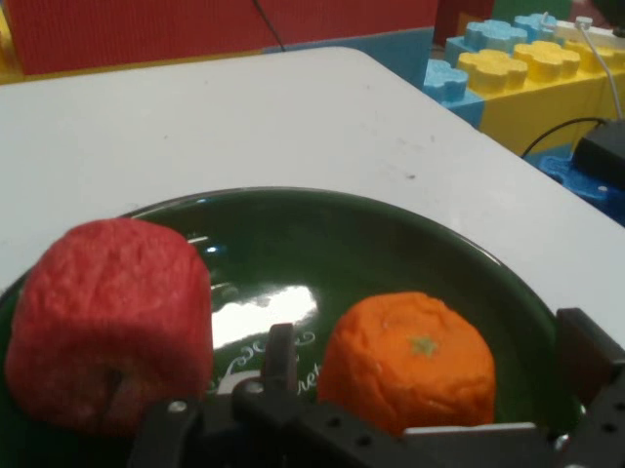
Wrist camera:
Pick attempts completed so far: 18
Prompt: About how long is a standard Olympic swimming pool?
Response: About 50 meters.

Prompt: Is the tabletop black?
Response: No, it's white.

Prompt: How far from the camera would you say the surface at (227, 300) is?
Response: Close to 0.277 meters.

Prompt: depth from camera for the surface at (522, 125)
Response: It's about 1.190 meters away.

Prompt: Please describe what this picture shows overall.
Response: A dark plate holding what look like a toy apple and a toy orange sits on a white table, with a black gripper reaching in from the bottom. Large colorful toy bricks can be seen in the background.

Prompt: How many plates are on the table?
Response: One plate.

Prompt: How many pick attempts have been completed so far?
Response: So far, 18 pick attempts have been completed.

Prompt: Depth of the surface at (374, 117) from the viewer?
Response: About 0.452 meters from the camera.

